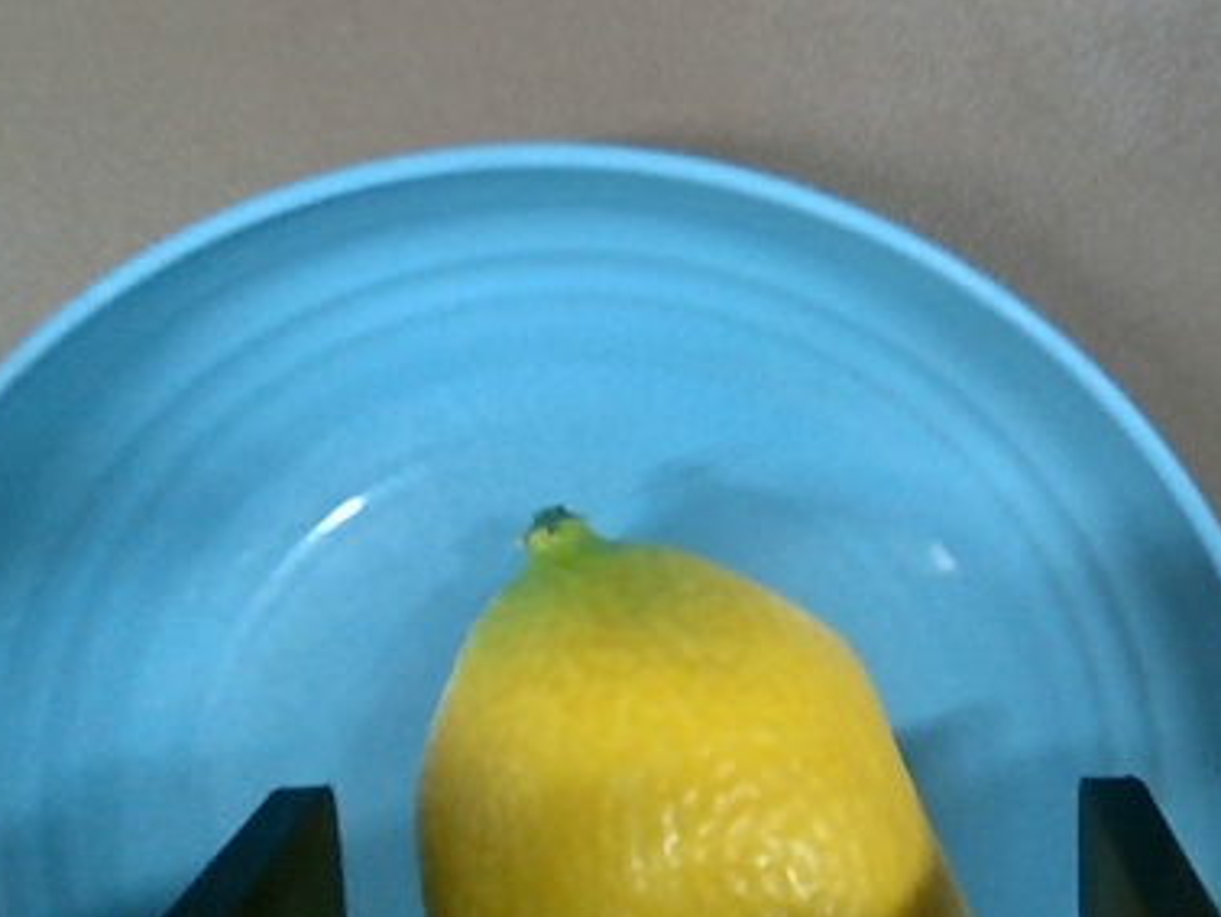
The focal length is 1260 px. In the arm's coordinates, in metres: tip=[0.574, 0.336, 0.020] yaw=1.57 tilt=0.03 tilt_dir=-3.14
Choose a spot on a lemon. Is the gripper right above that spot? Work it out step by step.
Lemon: pixel (688, 853)
Spot straight below the gripper: (712, 798)
Offset right in the picture ≈ 0.000 m
Offset up in the picture ≈ 0.014 m, after correcting for the viewing angle (in raw pixels, the point is below the landing spot)
Picture right, in the arm's axes = (cos(yaw), sin(yaw)) = (cos(1.57), sin(1.57)) = (0.001, 1.000)
Picture up, in the arm's axes = (-sin(yaw), cos(yaw)) = (-1.000, 0.001)
Move = offset right × picture right + offset up × picture up = 0.000 × (0.001, 1.000) + 0.014 × (-1.000, 0.001) = (-0.014, 0.000) m
Goal = tip + move = (0.574, 0.336) + (-0.014, 0.000) = (0.560, 0.336) m
Length of the move = √((-0.014)² + 0.000²) = 0.014 m
Lined up (within 0.02 m)? 0.014 < 0.02, so yes
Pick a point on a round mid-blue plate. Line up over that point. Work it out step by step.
Round mid-blue plate: pixel (76, 533)
Spot straight below the gripper: (712, 798)
Offset right in the picture ≈ -0.080 m
Offset up in the picture ≈ 0.037 m
Picture right, in the arm's axes = (cos(yaw), sin(yaw)) = (cos(1.57), sin(1.57)) = (0.001, 1.000)
Picture up, in the arm's axes = (-sin(yaw), cos(yaw)) = (-1.000, 0.001)
Move = offset right × picture right + offset up × picture up = -0.080 × (0.001, 1.000) + 0.037 × (-1.000, 0.001) = (-0.037, -0.080) m
Goal = tip + move = (0.574, 0.336) + (-0.037, -0.080) = (0.537, 0.256) m
Length of the move = √((-0.037)² + (-0.080)²) = 0.088 m
Lined up to begin with (within 0.02 m)? 0.088 ≥ 0.02, so no
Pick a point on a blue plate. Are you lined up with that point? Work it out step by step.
Blue plate: pixel (140, 533)
Spot straight below the gripper: (712, 798)
Offset right in the picture ≈ -0.073 m
Offset up in the picture ≈ 0.036 m
Picture right, in the arm's axes = (cos(yaw), sin(yaw)) = (cos(1.57), sin(1.57)) = (0.001, 1.000)
Picture up, in the arm's axes = (-sin(yaw), cos(yaw)) = (-1.000, 0.001)
Move = offset right × picture right + offset up × picture up = -0.073 × (0.001, 1.000) + 0.036 × (-1.000, 0.001) = (-0.036, -0.073) m
Goal = tip + move = (0.574, 0.336) + (-0.036, -0.073) = (0.538, 0.263) m
Length of the move = √((-0.036)² + (-0.073)²) = 0.081 m
Lined up (within 0.02 m)? 0.081 ≥ 0.02, so no
